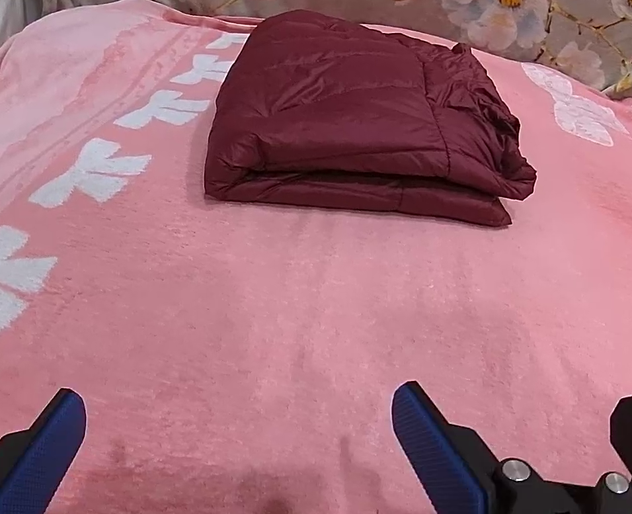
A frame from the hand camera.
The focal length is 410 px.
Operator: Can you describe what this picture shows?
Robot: A folded, quilted maroon item with a slightly shiny surface lies on a pink blanket with pale bow-like shapes on it. Behind it is a strip of fabric with a floral print. Two dark gripper fingers with blue pads come in at the bottom of the view.
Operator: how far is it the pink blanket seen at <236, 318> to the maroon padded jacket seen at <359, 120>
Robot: approximately 6.3 inches
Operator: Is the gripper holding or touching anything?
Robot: No, the gripper's fingers are open and there is nothing between them.
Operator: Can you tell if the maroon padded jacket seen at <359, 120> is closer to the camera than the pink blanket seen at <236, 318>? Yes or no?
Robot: no
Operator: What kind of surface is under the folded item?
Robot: A soft pink blanket
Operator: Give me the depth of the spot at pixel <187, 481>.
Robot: approximately 5.7 inches
